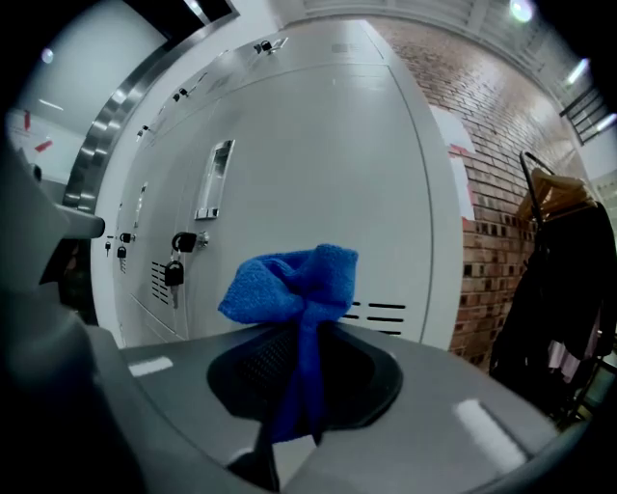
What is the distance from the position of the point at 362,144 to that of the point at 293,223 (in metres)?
0.095

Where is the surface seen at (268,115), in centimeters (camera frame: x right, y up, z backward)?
(-5.0, 16.2, -14.0)

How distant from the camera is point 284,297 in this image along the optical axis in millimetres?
93

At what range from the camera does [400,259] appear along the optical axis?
0.098 meters

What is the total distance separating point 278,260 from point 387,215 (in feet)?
0.297

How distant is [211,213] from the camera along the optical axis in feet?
0.473

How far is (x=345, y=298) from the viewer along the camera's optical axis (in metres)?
0.089

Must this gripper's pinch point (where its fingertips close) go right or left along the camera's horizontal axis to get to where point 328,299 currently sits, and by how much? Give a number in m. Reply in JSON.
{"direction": "right", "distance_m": 0.019}

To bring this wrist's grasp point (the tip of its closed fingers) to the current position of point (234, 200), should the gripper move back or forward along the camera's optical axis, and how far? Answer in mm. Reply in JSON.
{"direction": "forward", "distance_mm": 32}

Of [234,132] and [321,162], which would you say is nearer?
[321,162]

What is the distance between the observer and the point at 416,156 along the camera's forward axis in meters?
0.099

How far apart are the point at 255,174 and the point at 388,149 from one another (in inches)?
5.06

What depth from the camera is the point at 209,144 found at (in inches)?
6.38

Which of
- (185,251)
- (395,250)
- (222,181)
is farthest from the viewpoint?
(222,181)

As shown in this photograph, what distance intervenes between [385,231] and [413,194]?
0.130ft

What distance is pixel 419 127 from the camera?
0.323ft

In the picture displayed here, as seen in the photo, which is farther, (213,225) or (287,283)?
(213,225)

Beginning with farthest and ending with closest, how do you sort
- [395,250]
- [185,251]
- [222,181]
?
[222,181], [185,251], [395,250]

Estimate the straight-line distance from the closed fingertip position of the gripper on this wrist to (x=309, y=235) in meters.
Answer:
0.063

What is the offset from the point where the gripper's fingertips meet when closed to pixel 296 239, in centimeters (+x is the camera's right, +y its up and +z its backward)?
(-0.4, 5.9, -1.2)

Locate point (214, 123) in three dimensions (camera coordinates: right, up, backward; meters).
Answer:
(-0.152, 0.197, -0.167)

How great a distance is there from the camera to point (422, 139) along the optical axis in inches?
3.84

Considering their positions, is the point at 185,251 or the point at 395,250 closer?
the point at 395,250

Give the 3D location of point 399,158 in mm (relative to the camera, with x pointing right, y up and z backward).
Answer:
(78, 76, -102)

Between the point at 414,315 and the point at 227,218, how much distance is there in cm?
19.0

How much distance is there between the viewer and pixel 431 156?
0.312 ft

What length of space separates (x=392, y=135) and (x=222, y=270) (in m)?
0.212
